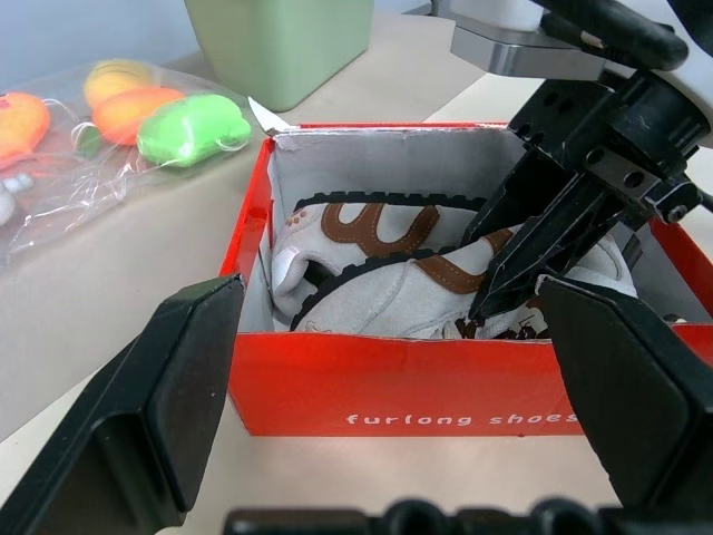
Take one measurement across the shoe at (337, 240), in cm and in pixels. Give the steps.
Actual size ≈ 9.7 cm
Opposite edges: (272, 269), (443, 195)
Size in pixels = √((443 - 272)² + (269 - 195)²) = 186 px
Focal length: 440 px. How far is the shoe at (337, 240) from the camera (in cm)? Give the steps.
Distance from the camera = focal length × actual size / size in pixels = 440 × 9.7 / 186 = 22.9 cm
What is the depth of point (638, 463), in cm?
6.9
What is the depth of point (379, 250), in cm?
22.0
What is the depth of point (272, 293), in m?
0.222
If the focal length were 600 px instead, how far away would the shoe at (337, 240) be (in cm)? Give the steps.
Distance from the camera = focal length × actual size / size in pixels = 600 × 9.7 / 186 = 31.3 cm
